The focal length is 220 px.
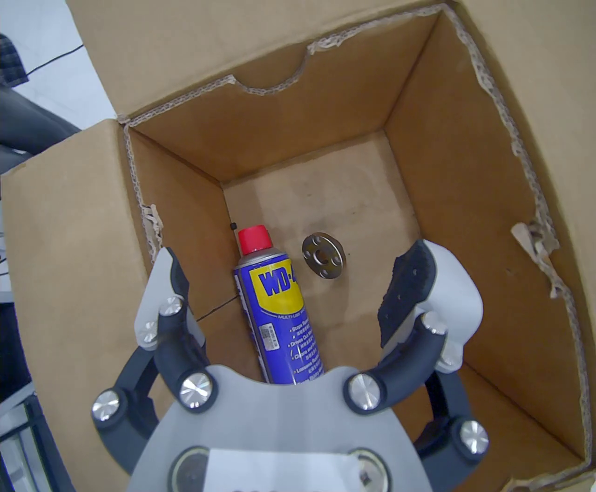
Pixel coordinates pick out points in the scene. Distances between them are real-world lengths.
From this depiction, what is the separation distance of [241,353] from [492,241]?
229mm

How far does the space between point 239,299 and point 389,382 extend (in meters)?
0.203

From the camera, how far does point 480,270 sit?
0.174 metres

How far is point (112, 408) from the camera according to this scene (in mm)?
63

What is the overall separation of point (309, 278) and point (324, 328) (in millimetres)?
64

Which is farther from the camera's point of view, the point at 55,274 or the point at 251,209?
the point at 251,209

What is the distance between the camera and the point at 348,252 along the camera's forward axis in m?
0.270

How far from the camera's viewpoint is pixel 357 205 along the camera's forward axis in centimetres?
26.9

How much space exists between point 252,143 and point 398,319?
7.92 inches

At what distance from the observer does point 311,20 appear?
124 mm

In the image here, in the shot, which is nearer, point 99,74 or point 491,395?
point 99,74

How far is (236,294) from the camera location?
24.0 centimetres

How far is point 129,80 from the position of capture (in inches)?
5.34

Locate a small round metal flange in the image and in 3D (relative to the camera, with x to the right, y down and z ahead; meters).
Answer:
[322,256], at (0.034, 0.019, 0.249)

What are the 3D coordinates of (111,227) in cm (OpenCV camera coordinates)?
(-11.7, -0.8, 13.9)

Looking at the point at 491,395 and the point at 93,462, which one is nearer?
the point at 93,462

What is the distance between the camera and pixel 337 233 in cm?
27.2

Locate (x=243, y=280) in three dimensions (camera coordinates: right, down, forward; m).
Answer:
(-0.050, 0.042, 0.225)
